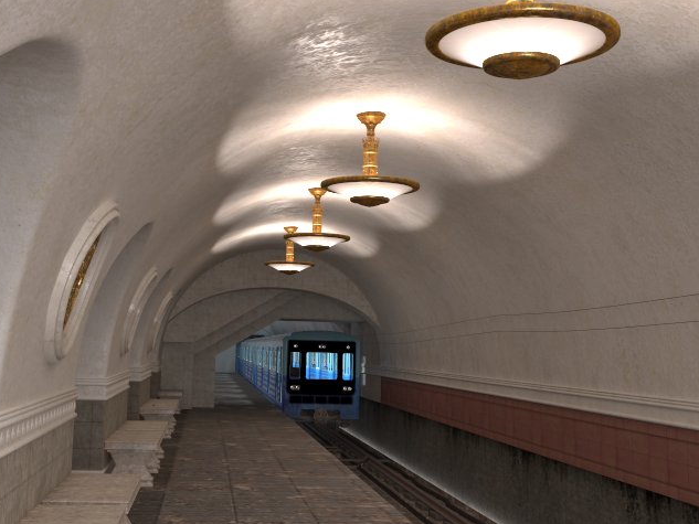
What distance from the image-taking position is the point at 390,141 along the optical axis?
442 inches

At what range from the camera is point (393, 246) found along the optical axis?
58.2 ft

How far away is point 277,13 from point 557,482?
8.74 metres

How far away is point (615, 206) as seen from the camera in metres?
9.37

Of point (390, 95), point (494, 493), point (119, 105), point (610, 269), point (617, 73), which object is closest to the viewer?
point (119, 105)

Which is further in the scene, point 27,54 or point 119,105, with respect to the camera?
point 119,105

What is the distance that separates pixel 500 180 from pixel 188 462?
6.02 meters

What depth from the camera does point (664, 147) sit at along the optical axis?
7.87 metres

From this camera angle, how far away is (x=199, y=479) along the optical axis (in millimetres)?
12037

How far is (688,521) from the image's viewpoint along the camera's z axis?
31.2 ft

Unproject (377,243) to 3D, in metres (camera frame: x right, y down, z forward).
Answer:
(0.51, -0.36, 18.41)

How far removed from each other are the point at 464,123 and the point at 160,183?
124 inches

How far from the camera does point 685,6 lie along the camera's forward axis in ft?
19.8

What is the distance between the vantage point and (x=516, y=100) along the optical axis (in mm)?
8691

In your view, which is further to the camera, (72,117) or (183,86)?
(183,86)

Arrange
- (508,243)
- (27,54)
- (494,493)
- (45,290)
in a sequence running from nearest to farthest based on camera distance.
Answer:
(27,54) → (45,290) → (508,243) → (494,493)

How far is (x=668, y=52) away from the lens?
665cm

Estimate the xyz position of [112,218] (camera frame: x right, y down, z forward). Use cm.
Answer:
(-167, -30, 682)

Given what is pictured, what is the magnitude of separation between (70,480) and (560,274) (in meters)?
6.23

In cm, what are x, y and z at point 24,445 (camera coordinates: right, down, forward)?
(-202, 114, 608)

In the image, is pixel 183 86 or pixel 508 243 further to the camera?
pixel 508 243

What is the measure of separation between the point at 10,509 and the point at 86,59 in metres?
2.93

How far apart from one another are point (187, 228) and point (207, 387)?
13.5 meters
